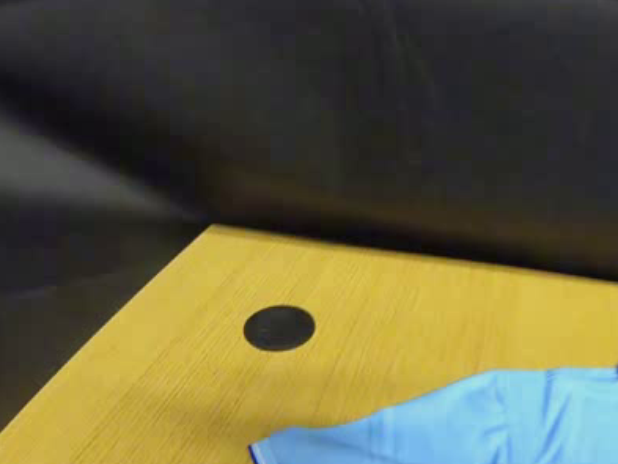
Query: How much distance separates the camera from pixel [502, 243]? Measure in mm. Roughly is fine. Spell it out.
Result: three hundred sixty-one millimetres
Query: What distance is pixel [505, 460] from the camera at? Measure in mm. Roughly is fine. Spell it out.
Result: two hundred thirty-seven millimetres
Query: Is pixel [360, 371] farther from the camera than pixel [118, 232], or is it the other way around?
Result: pixel [118, 232]
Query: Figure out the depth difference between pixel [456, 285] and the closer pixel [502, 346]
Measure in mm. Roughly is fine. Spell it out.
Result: sixty-seven millimetres
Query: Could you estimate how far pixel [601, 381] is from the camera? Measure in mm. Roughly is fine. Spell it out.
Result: two hundred eighty-five millimetres
